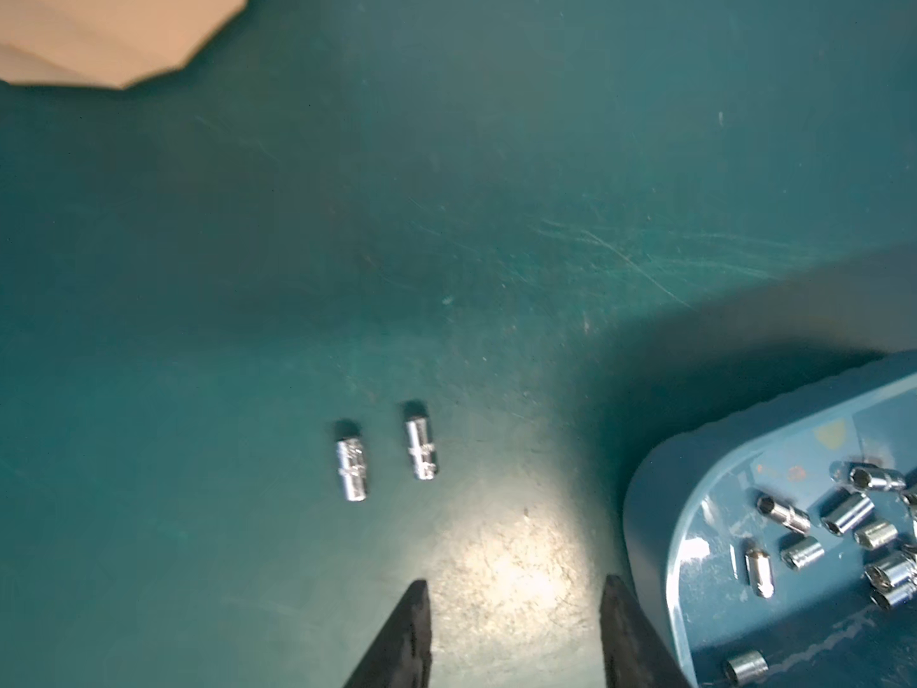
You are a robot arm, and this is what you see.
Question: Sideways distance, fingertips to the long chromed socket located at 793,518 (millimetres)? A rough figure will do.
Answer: The left/right gap between the gripper fingers and the long chromed socket located at 793,518 measures 151 millimeters to the right.

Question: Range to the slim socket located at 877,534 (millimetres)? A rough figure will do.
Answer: From the lens, the slim socket located at 877,534 is about 246 millimeters away.

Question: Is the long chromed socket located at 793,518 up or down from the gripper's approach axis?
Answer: To aim directly at the long chromed socket located at 793,518, the end effector must shift, in its own frame, down.

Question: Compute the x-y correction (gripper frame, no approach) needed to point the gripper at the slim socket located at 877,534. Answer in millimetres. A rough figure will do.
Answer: The in-plane displacement from the gripper axis to the slim socket located at 877,534 amounts to 208 millimeters to the right and 123 millimeters down.

